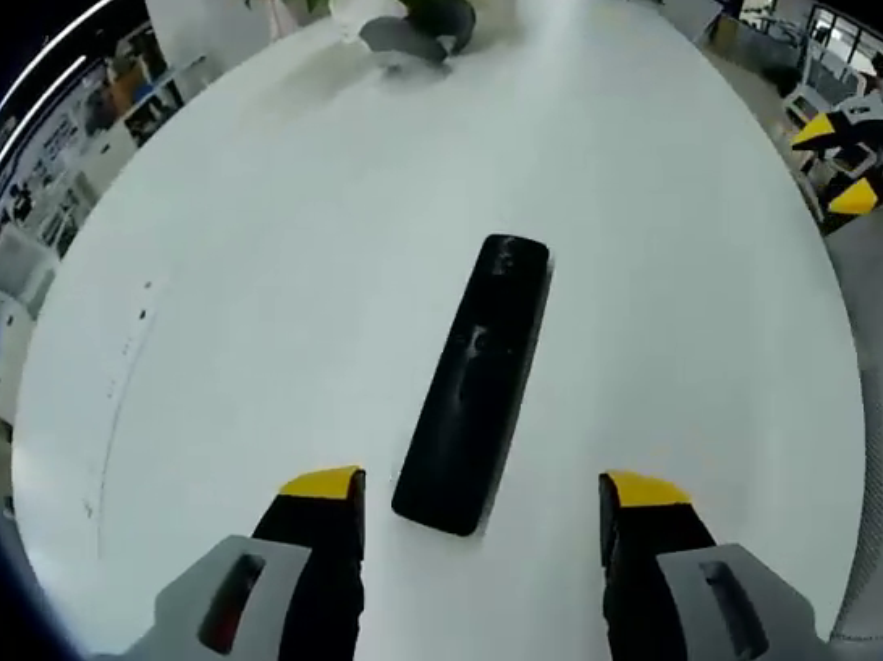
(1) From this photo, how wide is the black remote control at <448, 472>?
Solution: Close to 3.9 cm.
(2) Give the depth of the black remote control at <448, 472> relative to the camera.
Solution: Depth: 13.3 cm.
